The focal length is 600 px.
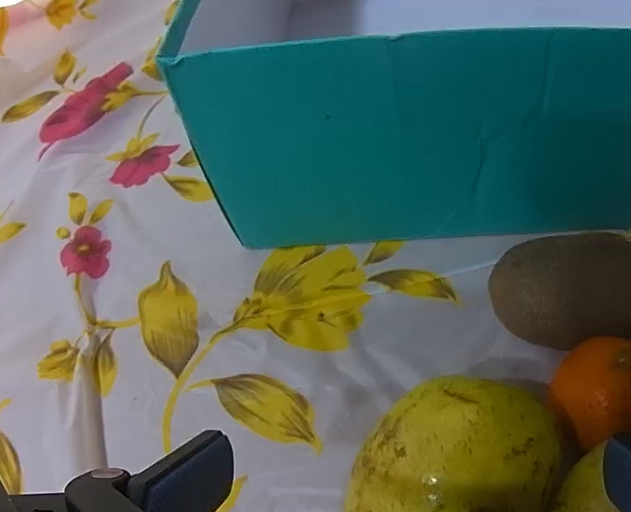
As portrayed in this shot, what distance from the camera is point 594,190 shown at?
0.725ft

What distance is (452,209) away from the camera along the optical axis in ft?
0.783

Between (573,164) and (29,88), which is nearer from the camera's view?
(573,164)

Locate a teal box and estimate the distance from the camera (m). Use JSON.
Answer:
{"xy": [494, 149], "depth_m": 0.208}

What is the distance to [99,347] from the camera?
0.262 m

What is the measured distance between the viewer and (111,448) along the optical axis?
0.234 meters

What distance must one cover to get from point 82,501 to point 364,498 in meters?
0.098

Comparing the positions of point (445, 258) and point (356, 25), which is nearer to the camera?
point (445, 258)

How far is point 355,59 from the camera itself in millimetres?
180

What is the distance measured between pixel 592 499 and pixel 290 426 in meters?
0.117

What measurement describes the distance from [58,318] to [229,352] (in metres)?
0.094

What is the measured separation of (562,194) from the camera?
0.225 m

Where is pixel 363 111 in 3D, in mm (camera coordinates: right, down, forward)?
(15, -49, 198)

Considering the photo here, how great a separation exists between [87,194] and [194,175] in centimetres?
6.3

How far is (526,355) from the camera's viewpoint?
0.219 meters

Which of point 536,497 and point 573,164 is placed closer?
point 536,497

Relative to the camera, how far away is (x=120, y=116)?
35.1 cm

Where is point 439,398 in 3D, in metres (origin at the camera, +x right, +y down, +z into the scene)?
(0.035, 0.041, 0.165)
